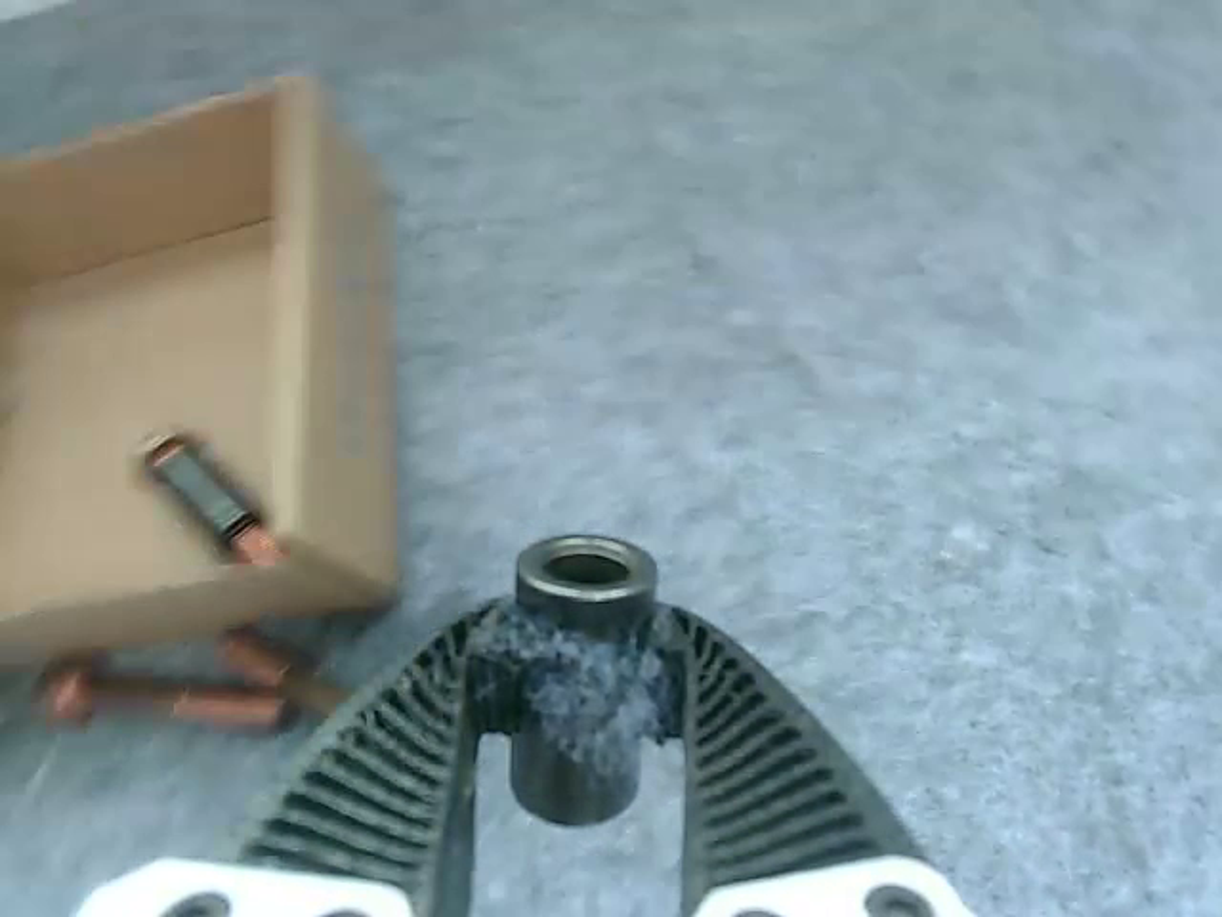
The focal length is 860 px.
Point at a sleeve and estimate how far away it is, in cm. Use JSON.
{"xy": [587, 612], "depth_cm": 10.5}
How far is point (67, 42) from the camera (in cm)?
38.6
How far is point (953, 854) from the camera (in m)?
0.188
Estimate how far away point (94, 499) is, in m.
0.281
